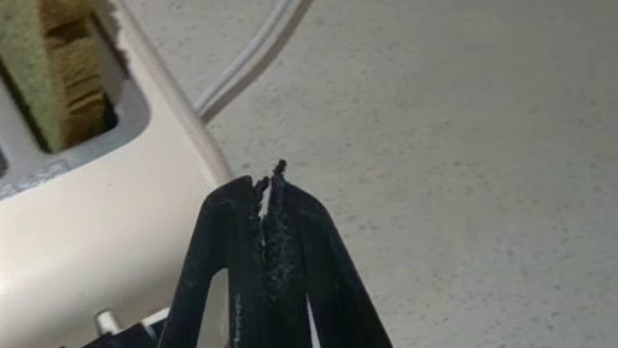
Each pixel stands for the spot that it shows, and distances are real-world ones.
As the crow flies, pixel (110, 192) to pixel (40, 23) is six centimetres.
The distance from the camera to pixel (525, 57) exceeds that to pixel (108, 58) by twenty-eight centimetres.
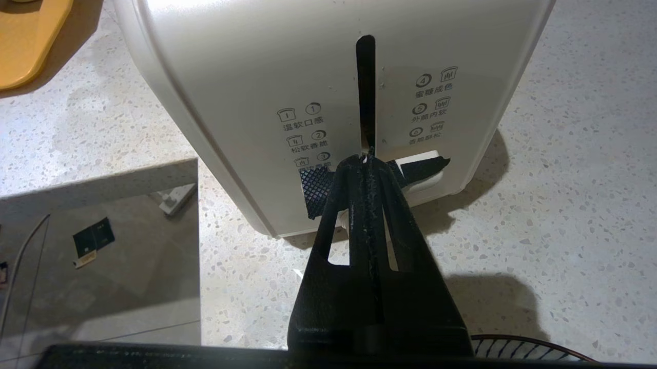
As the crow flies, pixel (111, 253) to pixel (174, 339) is forty-two centimetres.
